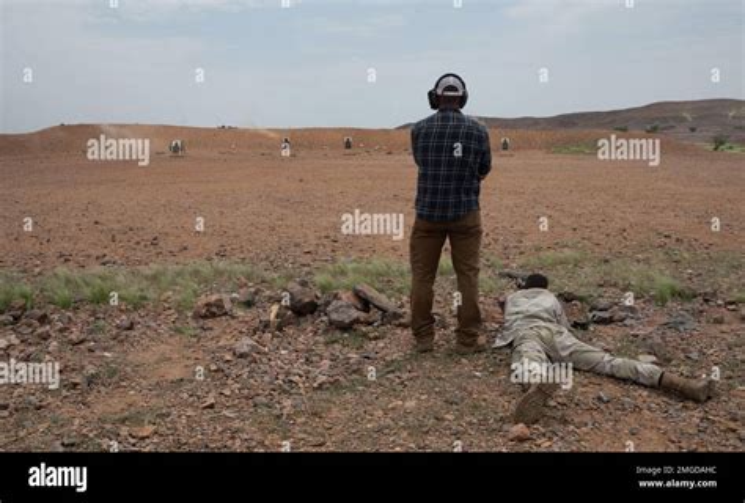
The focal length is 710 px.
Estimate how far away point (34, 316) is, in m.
6.115
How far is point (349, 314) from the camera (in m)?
5.910
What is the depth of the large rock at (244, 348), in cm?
539.8
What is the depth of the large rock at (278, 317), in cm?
597.7
